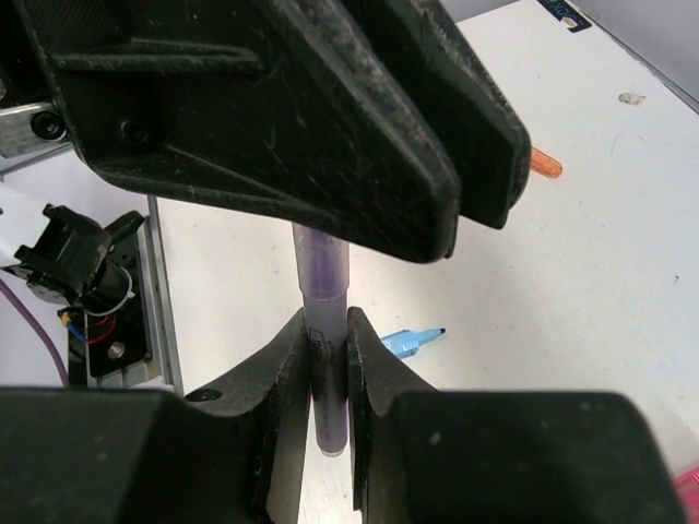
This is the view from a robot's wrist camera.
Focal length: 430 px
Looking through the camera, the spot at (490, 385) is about 41.7cm away.
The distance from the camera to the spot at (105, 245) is 44.3cm.
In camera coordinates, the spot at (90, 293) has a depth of 46.1cm.
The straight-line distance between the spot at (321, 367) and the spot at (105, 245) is 41.1cm.
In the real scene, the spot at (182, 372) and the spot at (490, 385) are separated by 32.6cm, point to point.
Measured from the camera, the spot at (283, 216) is 7.4cm away.
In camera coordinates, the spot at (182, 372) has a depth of 47.0cm.
